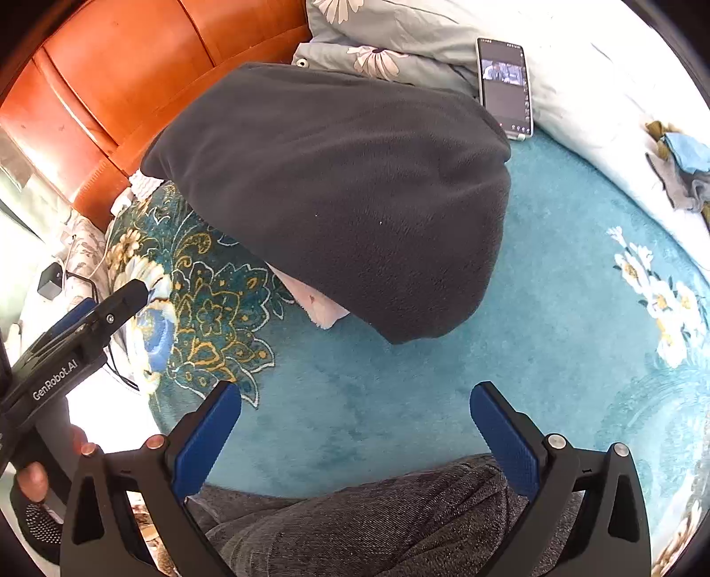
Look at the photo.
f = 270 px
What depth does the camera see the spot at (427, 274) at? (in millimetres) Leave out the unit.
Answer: 137
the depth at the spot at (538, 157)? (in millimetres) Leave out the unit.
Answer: 256
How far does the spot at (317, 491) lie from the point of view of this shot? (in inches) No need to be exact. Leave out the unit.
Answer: 7
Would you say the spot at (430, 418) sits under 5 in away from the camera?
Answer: nope
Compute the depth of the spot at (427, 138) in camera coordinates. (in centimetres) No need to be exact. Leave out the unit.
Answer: 15
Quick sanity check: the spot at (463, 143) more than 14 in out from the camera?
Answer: nope
